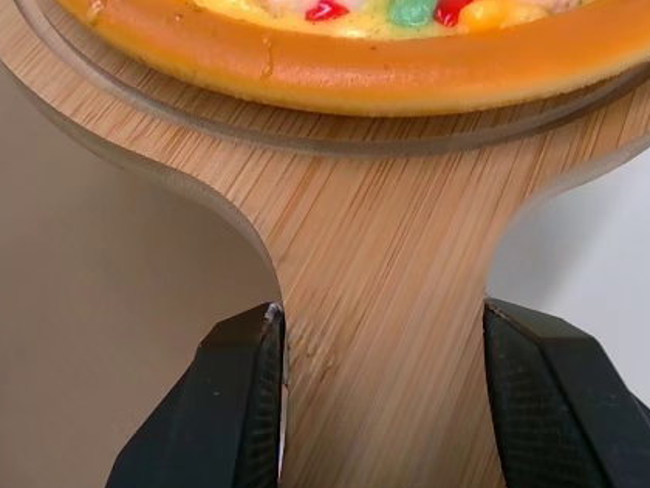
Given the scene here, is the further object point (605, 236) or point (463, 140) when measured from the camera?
point (605, 236)

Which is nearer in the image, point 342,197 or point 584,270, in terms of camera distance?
point 342,197

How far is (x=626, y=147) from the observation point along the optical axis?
0.373ft

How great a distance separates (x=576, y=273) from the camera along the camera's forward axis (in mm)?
267

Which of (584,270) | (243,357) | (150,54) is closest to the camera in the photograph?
(243,357)

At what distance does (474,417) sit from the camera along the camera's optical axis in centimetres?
8.9

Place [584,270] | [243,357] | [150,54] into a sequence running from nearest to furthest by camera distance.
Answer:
[243,357] < [150,54] < [584,270]

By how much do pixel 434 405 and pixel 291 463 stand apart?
0.023 meters

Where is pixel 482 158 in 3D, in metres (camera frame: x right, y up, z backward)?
(0.028, 0.015, -0.110)

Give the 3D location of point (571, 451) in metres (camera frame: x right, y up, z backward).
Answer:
(0.026, -0.022, -0.063)

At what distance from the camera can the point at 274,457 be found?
8.1 centimetres

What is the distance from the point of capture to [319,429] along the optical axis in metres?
0.088

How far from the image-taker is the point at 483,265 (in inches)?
3.92

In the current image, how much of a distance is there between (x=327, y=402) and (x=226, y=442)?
29 mm

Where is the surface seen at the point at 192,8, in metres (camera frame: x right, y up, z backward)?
(-0.022, 0.040, -0.104)

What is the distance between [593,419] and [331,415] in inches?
1.50

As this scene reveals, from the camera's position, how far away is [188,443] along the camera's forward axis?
0.211ft

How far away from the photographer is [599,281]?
0.267 meters

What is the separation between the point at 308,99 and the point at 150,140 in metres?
0.037

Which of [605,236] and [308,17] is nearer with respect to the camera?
[308,17]

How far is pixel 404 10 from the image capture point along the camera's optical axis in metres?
0.103

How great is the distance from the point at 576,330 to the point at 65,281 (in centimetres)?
19.5

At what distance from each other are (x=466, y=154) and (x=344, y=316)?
3.9 centimetres
